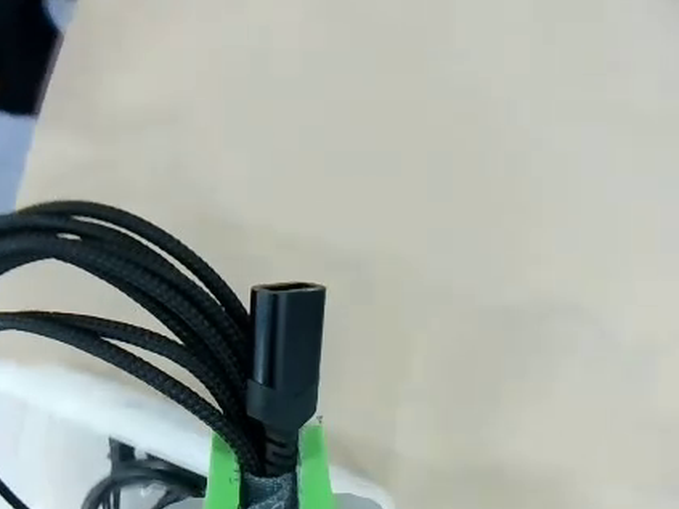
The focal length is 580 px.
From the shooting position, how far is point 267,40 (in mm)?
399

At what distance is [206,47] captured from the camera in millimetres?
403

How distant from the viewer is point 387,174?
39.2cm

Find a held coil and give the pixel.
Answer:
(48,339)

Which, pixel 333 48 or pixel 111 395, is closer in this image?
pixel 111 395

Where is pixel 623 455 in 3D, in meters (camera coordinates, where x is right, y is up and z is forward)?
(0.213, -0.140, 0.375)

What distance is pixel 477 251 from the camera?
0.39m

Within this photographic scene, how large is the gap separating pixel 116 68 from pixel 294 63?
0.455 feet

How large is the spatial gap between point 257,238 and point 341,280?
0.07 metres

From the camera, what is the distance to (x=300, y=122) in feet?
1.30

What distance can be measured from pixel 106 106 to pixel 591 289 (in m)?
0.38

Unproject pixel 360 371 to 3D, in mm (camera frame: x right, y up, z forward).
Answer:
(15, -80, 394)

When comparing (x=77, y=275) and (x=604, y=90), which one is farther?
(x=77, y=275)

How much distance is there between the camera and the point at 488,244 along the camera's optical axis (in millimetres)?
385

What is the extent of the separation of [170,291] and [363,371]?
0.910 feet

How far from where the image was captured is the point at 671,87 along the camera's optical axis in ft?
1.22

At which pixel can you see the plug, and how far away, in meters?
[286,342], 0.126 meters

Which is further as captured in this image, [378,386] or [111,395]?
[378,386]

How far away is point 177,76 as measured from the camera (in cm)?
40.6
